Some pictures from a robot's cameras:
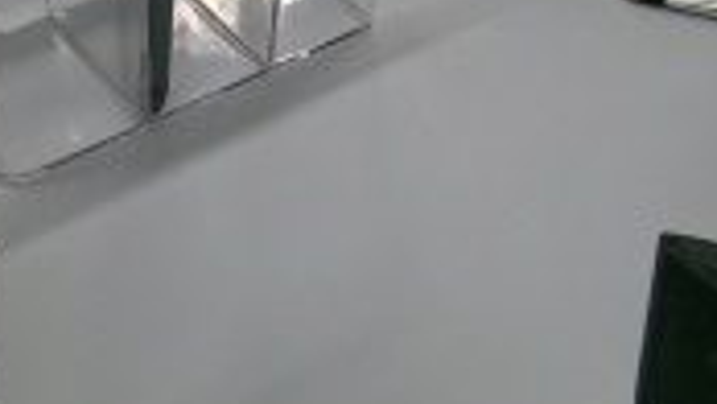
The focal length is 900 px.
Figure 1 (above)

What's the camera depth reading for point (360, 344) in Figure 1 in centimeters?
20.7 centimeters

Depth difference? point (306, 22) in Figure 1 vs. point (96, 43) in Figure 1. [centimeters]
4.9 centimeters

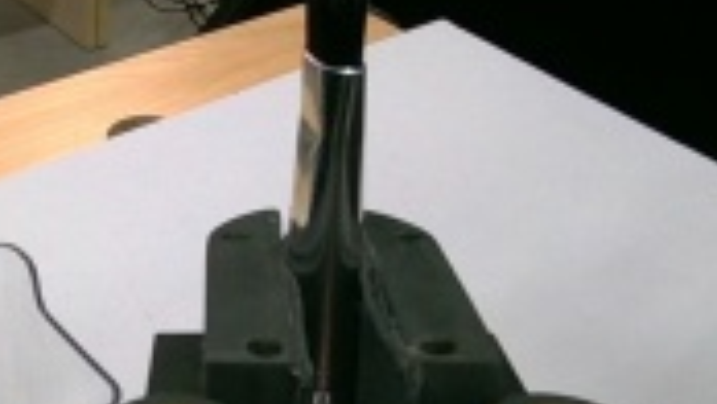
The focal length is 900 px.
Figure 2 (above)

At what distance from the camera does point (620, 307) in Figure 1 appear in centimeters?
22.5 centimeters

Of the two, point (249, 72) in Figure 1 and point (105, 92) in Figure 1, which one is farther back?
point (249, 72) in Figure 1

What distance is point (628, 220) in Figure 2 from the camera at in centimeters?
50.5 centimeters

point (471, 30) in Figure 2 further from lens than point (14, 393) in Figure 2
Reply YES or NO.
YES

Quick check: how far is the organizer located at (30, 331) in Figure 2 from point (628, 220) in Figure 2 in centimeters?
34.7 centimeters

